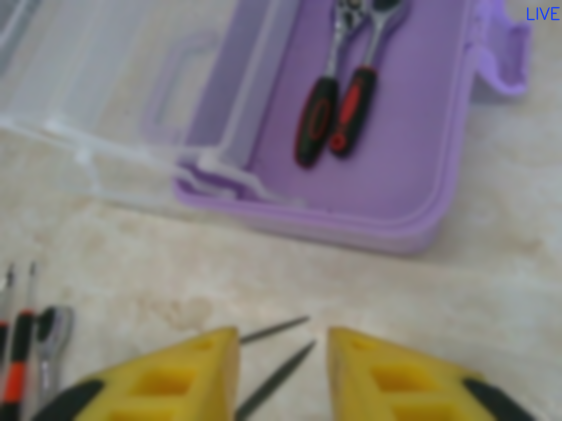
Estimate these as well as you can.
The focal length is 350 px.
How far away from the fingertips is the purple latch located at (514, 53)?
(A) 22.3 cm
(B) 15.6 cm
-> (A)
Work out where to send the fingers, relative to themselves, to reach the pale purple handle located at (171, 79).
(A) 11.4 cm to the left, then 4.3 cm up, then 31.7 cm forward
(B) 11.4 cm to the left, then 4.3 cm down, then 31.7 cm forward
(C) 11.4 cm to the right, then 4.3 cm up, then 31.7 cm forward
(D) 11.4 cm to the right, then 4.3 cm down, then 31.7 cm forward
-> (A)
